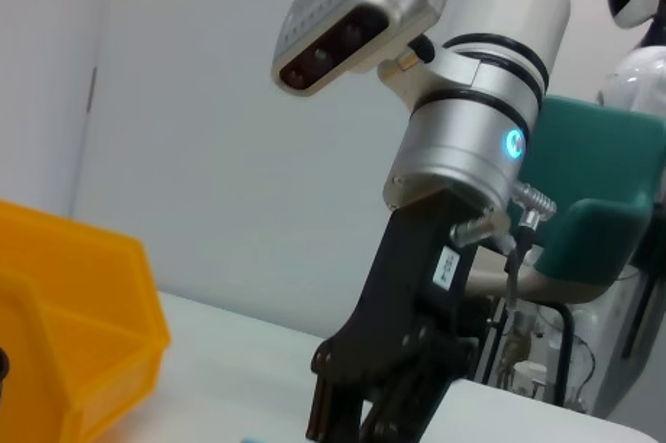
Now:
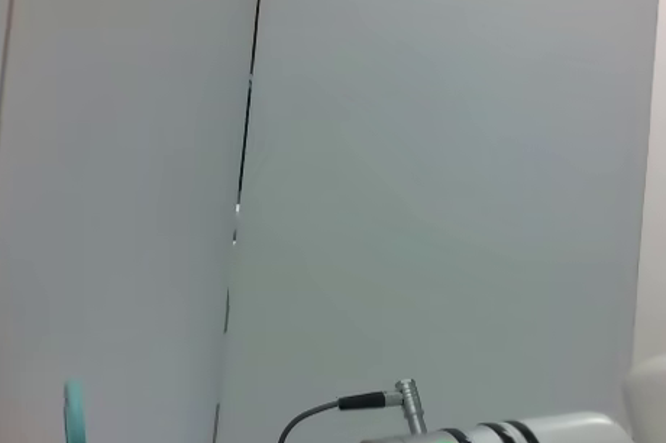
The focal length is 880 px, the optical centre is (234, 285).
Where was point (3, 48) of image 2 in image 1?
out of view
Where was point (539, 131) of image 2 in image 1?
out of view
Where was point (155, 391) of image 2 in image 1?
[26, 38]
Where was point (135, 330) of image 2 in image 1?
out of view
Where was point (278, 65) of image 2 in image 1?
out of view
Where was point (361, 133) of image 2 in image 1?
out of view
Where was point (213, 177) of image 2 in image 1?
out of view
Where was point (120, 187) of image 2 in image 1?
out of view
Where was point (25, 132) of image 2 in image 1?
out of view
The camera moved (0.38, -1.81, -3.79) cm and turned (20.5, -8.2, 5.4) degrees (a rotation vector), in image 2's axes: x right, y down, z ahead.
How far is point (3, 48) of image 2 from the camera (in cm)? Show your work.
Same point in image 1: out of view, so can't triangulate
Depth ~ 58.7 cm
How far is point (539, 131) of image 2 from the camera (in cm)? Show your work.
Same point in image 1: out of view, so can't triangulate
Depth ~ 84.9 cm
